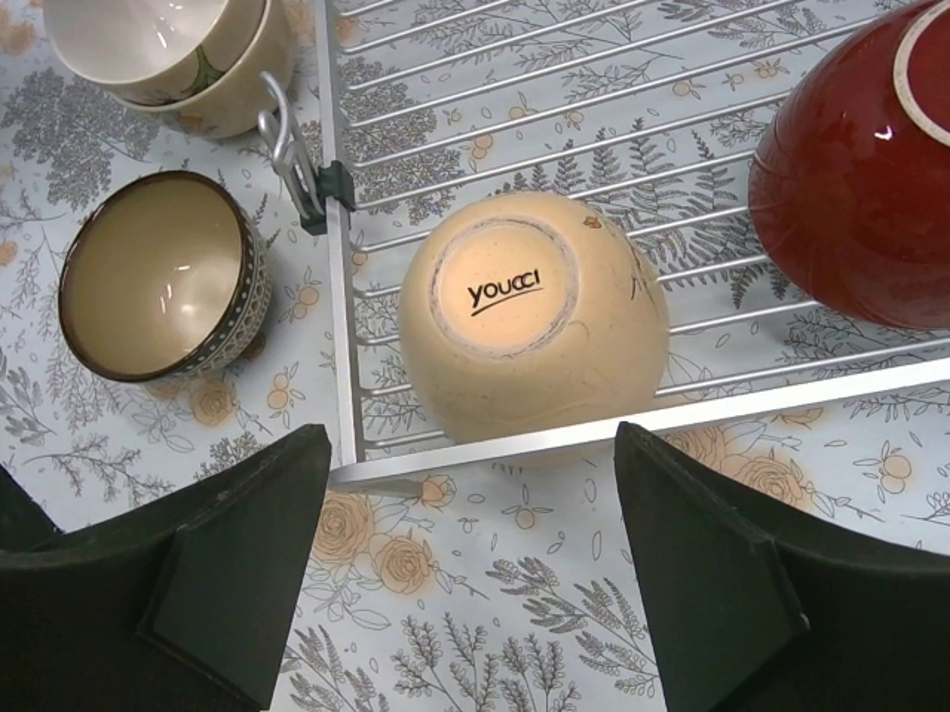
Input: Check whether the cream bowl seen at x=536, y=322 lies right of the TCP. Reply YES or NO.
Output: YES
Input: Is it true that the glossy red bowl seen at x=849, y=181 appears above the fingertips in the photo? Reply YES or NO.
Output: YES
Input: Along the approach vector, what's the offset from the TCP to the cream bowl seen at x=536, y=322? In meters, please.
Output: 0.046m
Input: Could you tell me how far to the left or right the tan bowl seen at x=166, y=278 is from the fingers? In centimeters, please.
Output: left by 17.7cm
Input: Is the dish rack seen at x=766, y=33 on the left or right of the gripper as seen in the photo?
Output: right
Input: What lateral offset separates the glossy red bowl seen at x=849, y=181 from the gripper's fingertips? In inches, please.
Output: right by 4.8in
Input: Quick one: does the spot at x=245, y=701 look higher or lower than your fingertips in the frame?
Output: lower
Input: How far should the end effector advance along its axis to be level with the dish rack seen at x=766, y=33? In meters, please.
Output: 0.244m
